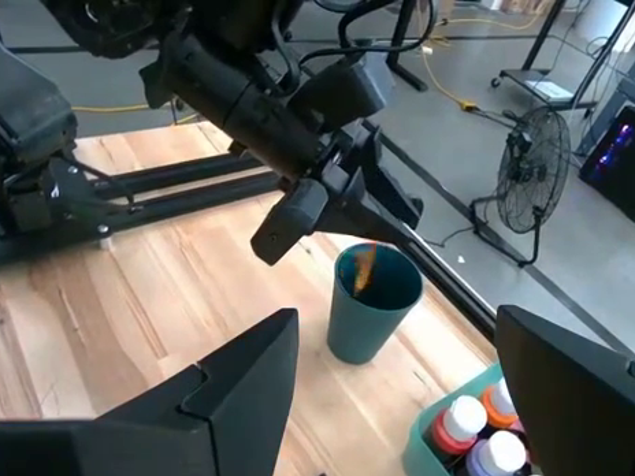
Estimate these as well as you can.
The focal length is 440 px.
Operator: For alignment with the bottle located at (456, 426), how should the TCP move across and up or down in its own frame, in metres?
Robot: 0.06 metres right and 0.18 metres down
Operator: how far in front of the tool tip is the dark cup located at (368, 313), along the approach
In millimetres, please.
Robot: 232 millimetres
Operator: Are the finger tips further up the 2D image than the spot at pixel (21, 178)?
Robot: no
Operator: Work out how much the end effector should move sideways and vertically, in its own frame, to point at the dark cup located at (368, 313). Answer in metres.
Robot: 0.01 metres left and 0.13 metres down
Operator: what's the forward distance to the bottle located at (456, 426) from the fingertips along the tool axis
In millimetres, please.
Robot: 160 millimetres
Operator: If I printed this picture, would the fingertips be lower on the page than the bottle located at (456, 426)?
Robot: no
